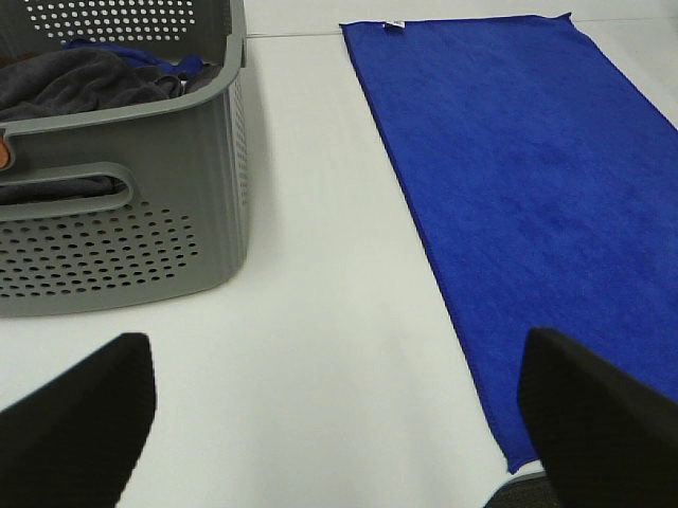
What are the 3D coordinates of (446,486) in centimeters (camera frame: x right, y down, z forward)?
(7.1, 16.5, 34.0)

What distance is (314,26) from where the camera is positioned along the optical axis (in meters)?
0.71

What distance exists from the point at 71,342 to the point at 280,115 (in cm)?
31.4

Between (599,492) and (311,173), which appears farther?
(311,173)

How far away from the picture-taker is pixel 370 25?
28.30 inches

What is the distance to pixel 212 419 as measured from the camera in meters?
0.36

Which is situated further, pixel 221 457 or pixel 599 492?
pixel 221 457

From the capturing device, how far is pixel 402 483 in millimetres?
340

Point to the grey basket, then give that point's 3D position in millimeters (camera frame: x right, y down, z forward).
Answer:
[127,222], at (-133, -5, 334)

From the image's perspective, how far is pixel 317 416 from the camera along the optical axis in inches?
14.39

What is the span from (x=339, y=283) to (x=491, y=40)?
0.46 metres

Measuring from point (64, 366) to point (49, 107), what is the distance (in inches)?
9.31

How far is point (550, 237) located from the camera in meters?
0.48

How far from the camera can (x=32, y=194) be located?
0.31m

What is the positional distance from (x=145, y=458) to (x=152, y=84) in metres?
0.32

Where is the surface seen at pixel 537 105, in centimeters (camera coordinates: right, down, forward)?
(23.6, -14.8, 61.9)

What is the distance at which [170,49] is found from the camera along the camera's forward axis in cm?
61.4
